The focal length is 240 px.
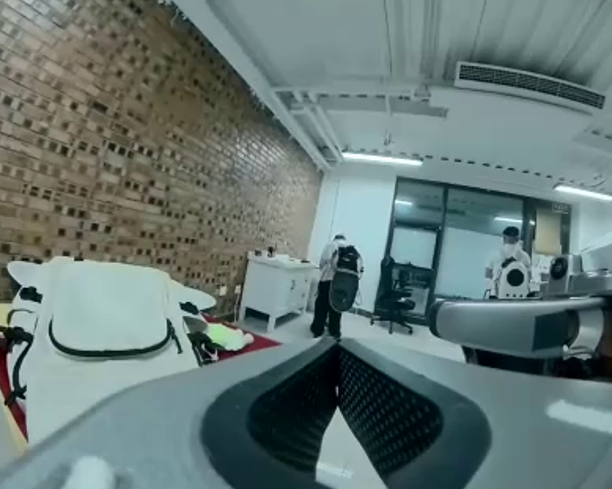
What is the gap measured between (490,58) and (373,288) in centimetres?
350.7

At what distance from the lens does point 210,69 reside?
156.9 centimetres

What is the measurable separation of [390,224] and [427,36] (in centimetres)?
295.9

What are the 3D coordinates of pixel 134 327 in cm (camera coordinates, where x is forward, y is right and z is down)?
(39.4, -32.2, 15.9)

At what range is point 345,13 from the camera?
134.3cm

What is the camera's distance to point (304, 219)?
386.0 centimetres

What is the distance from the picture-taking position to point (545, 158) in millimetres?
2205

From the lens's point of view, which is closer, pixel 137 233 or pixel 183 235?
pixel 137 233

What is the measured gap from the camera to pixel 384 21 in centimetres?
132.1

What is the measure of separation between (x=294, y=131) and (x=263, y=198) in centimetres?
100.1

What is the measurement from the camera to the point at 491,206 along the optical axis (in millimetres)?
3418

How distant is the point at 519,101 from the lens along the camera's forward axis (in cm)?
124.1

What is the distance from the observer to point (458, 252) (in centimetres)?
357.9

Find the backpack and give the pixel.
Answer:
(106, 332)

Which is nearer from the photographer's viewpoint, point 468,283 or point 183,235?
point 183,235

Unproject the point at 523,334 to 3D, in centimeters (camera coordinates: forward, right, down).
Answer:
(9.0, 11.0, 4.9)

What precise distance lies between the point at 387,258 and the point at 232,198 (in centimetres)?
246.2

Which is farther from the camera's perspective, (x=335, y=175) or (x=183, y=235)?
(x=335, y=175)
